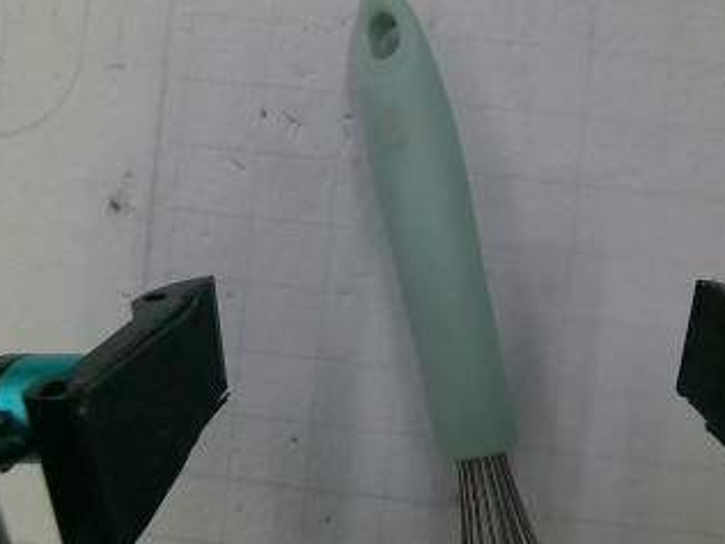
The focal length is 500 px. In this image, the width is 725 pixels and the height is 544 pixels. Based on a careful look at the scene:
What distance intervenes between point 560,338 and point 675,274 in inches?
1.52

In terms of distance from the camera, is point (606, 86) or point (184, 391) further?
point (606, 86)

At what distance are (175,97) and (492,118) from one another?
95 millimetres

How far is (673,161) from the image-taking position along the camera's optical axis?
0.456ft

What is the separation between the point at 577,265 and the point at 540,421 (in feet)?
0.16

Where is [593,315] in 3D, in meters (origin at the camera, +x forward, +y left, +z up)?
(0.142, -0.068, -0.013)

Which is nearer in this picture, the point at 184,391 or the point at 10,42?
the point at 184,391

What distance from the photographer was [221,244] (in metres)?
0.15

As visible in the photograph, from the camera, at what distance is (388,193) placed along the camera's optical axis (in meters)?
0.13

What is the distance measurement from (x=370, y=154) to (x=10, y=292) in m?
0.12

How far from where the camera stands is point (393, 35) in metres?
0.14

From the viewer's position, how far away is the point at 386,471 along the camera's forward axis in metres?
0.15

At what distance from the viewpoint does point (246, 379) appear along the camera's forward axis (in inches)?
6.03

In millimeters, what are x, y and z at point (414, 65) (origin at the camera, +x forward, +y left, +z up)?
(127, -13, 53)

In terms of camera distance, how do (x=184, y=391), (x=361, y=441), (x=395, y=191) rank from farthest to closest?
1. (x=361, y=441)
2. (x=395, y=191)
3. (x=184, y=391)

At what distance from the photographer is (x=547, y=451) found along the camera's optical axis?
0.14 m

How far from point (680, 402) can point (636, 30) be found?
0.11 m

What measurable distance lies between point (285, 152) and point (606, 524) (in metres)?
0.15

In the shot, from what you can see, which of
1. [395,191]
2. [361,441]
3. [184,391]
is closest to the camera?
[184,391]

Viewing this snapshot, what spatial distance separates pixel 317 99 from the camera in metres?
0.15

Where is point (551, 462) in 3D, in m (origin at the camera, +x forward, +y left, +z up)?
(0.144, -0.056, -0.057)

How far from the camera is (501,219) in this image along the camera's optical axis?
14.5 cm

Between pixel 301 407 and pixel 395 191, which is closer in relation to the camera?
pixel 395 191
